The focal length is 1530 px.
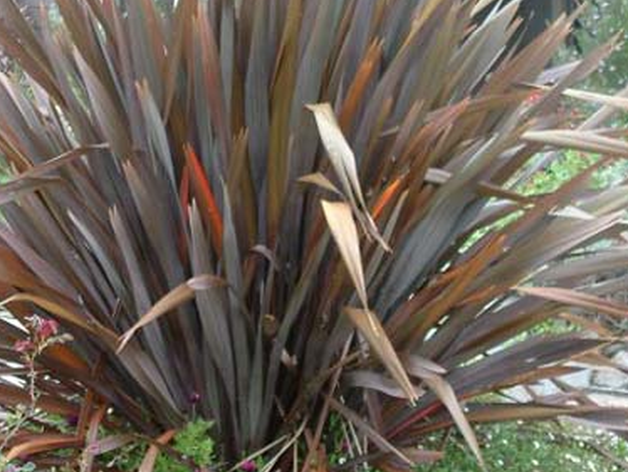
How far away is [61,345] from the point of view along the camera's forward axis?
3.94m

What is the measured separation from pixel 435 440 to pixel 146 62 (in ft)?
4.16

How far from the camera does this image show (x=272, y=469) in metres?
3.92

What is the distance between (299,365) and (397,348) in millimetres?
298

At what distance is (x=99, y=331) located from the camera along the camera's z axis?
12.5ft

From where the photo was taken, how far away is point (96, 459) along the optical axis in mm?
4007

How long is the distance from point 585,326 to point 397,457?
567 millimetres

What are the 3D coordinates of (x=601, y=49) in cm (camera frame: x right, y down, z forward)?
(77, -50, 404)

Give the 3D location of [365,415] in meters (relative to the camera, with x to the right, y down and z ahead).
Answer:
(0.13, 0.46, 3.97)

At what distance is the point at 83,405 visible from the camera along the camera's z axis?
3916mm

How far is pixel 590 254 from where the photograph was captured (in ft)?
13.6

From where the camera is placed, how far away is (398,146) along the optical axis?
3.77 m

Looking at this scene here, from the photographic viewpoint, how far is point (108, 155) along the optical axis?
158 inches

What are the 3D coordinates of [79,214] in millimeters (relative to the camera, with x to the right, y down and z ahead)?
(-602, -56, 3934)

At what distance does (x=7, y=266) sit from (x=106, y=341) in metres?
0.33

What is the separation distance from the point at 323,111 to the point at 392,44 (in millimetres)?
747

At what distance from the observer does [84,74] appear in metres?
3.87

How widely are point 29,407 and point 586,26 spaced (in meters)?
7.14
